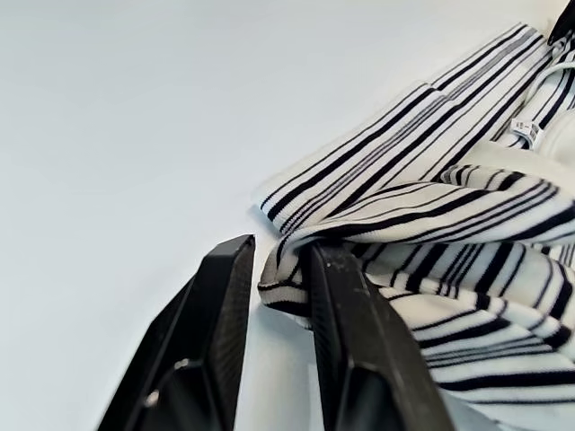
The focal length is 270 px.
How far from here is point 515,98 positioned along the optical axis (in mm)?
184

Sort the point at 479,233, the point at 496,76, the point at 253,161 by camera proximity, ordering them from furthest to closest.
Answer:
1. the point at 496,76
2. the point at 253,161
3. the point at 479,233

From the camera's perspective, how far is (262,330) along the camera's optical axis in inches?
3.73

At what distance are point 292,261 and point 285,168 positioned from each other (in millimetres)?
58

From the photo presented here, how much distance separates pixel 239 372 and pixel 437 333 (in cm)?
6.1

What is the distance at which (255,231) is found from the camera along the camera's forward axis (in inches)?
4.50

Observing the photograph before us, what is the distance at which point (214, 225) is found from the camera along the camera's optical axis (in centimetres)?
11.7

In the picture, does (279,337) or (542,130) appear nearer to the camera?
(279,337)

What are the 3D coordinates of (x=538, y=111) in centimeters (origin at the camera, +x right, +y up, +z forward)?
(16.4, 7.8, 17.8)

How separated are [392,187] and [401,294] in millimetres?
52

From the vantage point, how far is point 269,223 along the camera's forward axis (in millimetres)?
116

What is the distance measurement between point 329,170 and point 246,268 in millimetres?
71

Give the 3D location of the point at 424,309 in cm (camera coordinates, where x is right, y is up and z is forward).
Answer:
(4.3, -2.5, 8.7)

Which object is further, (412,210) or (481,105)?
(481,105)

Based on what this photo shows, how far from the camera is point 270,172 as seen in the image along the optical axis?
13.2cm

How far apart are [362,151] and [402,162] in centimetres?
2.1

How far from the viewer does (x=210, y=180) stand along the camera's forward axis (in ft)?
0.42

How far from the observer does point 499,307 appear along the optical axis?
82mm

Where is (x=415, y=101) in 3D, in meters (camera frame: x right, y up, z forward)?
(0.079, 0.081, 0.171)

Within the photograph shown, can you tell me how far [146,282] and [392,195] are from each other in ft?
0.33

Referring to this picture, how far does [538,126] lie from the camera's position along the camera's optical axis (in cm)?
17.3

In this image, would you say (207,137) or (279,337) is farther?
(207,137)

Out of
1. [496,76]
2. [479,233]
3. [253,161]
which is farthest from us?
[496,76]
